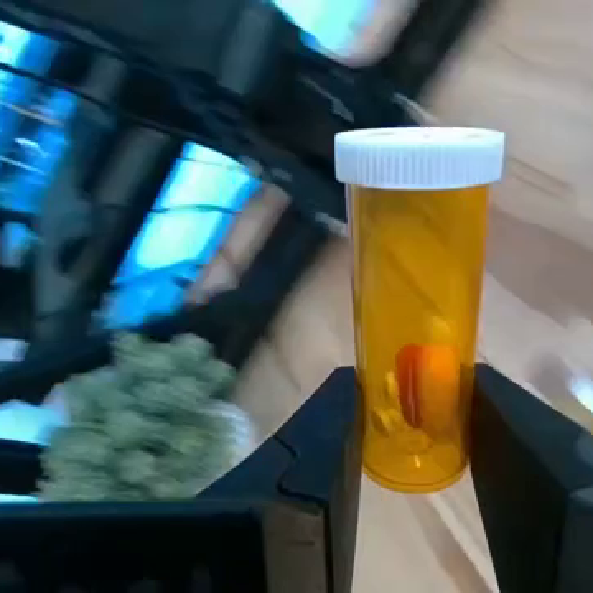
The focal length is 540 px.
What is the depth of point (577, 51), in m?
0.328
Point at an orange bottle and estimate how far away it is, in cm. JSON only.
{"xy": [419, 331], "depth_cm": 8.9}
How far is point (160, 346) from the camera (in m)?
0.375
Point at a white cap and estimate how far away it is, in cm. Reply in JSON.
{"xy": [420, 157], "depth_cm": 7.8}
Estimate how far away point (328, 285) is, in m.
0.430
